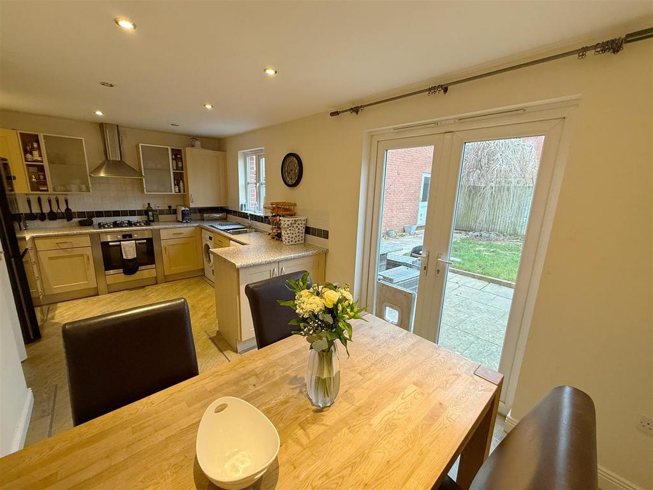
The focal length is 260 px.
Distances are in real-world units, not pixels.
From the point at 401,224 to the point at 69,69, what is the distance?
2.68 meters

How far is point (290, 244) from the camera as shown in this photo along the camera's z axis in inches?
117

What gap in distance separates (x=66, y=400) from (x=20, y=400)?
270 mm

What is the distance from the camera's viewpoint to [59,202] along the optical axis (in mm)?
3451

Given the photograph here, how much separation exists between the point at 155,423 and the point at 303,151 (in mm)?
2672

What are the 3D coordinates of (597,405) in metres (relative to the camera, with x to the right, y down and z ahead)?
(1.43, 0.85, 1.39)

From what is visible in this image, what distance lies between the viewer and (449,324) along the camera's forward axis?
6.97ft

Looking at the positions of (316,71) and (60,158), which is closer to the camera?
(316,71)

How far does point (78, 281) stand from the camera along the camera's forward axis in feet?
10.8

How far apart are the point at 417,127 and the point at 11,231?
3574 millimetres

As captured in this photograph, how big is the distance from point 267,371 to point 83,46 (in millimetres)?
2044

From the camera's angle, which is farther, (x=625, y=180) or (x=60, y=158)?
(x=60, y=158)

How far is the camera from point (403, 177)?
89.3 inches

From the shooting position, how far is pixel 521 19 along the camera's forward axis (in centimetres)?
115

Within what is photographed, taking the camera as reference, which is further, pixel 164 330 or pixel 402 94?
pixel 402 94

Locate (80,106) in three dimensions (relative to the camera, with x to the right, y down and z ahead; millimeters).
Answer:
(-2588, -1450, 2764)

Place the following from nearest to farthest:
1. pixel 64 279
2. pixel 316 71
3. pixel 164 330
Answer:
1. pixel 164 330
2. pixel 316 71
3. pixel 64 279

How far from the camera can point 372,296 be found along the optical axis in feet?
8.63

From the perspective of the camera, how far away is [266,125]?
3.35 metres

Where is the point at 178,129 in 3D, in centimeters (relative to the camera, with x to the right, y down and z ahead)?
(-219, -170, 388)

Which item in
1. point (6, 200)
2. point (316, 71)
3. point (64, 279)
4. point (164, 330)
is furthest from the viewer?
point (64, 279)

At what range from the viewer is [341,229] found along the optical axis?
267 cm

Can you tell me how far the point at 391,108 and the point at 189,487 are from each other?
7.90 ft
